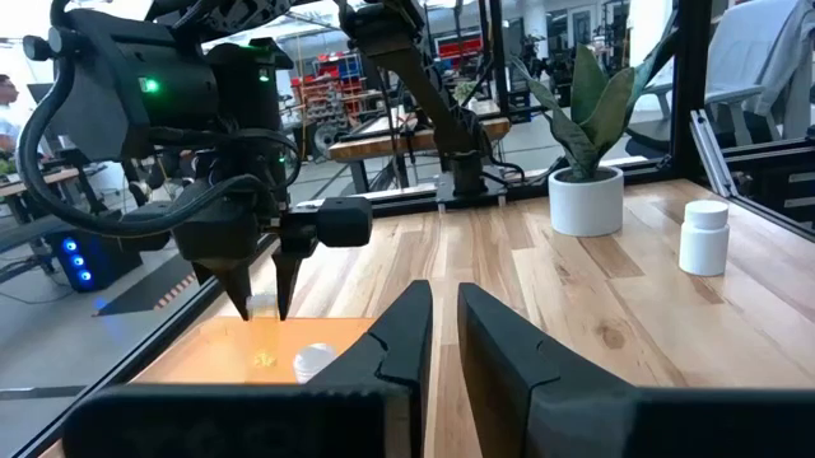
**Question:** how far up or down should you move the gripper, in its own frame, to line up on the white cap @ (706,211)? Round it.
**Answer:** 6 cm down.

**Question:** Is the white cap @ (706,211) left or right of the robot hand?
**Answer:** Right.

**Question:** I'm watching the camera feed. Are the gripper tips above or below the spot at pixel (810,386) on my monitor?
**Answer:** Above.

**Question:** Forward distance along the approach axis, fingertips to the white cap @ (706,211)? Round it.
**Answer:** 29 cm.

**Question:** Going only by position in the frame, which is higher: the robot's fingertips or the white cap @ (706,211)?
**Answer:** The white cap @ (706,211).

